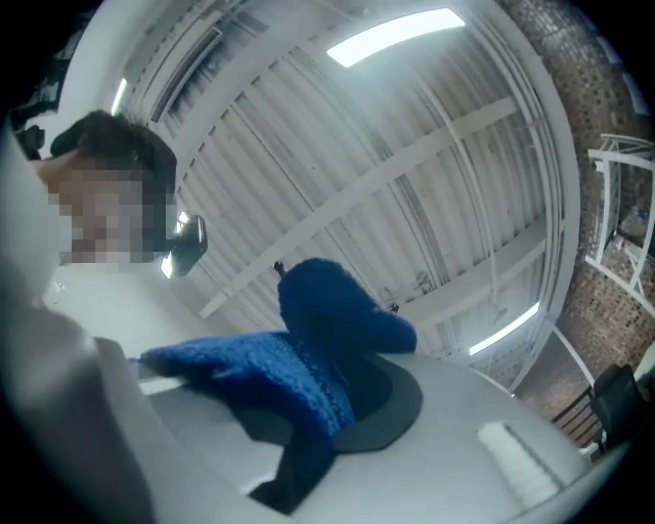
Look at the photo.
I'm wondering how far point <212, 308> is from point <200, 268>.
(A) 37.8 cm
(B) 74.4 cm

(B) 74.4 cm

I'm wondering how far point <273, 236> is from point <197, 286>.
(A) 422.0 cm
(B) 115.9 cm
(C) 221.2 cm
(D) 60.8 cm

(C) 221.2 cm

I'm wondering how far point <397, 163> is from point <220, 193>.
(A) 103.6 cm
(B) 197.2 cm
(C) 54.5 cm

(B) 197.2 cm

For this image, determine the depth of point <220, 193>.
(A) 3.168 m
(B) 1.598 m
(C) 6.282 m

(B) 1.598 m

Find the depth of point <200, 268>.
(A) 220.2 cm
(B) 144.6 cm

(A) 220.2 cm

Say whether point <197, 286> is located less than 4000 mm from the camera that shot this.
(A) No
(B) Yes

(B) Yes

